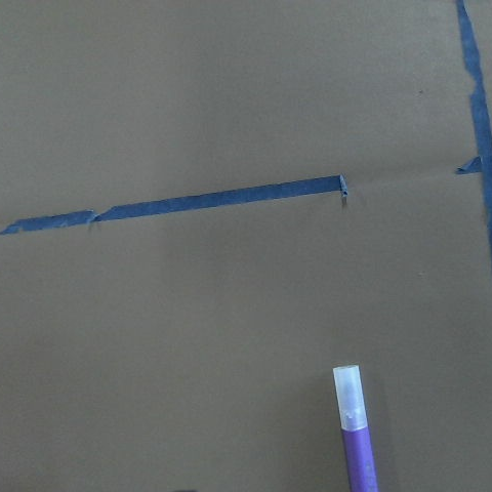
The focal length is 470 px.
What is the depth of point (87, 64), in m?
0.361
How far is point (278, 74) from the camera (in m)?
0.328
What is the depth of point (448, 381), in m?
0.283
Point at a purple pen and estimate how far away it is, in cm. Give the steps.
Position in the image: (356, 436)
Opposite edges: (342, 431), (367, 427)
Apparent size = √((367 - 342)² + (431 - 427)²) = 25 px
Actual size ≈ 1.4 cm
Distance from the camera = focal length × actual size / apparent size = 470 × 1.4 / 25 = 26.3 cm
